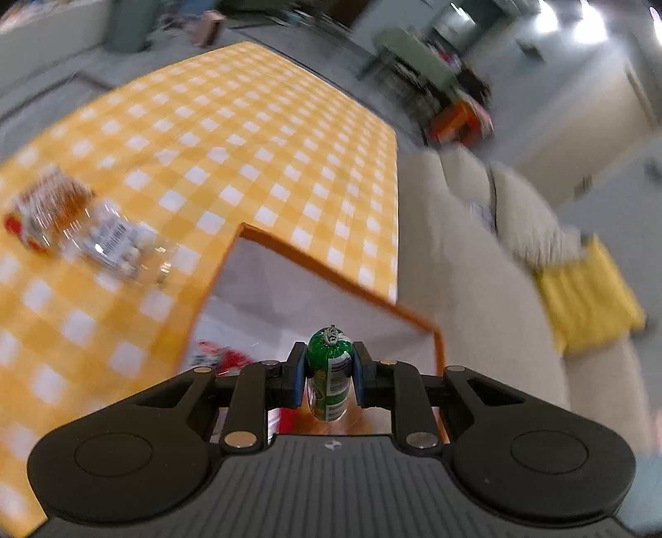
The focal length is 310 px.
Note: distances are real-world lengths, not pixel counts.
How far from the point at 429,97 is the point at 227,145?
3708 millimetres

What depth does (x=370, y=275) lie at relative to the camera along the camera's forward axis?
458 millimetres

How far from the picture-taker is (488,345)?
1.915 feet

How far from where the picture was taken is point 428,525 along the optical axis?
37mm

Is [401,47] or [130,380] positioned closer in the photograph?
[130,380]

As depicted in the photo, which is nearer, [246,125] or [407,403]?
[407,403]

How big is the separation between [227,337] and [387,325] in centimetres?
15.7

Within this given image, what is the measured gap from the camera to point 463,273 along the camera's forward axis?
692 millimetres

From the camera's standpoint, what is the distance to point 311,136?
58.8cm

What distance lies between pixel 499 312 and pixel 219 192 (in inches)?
25.90

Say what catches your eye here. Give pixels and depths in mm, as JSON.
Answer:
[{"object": "green foil-wrapped snack", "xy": [329, 372], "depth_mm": 122}, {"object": "yellow checked tablecloth", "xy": [248, 137], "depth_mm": 470}, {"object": "orange box", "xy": [331, 272], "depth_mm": 252}]

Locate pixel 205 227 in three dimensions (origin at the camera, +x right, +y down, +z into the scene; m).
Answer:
(-0.147, -0.056, 0.338)

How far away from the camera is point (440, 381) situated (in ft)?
0.304

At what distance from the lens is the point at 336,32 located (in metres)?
3.810

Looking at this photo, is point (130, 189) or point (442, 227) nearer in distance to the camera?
point (130, 189)

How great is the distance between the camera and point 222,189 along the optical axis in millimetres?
381

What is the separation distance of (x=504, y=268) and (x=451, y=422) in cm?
89.0

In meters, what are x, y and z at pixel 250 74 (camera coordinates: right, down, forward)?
(-0.196, -0.485, 0.612)
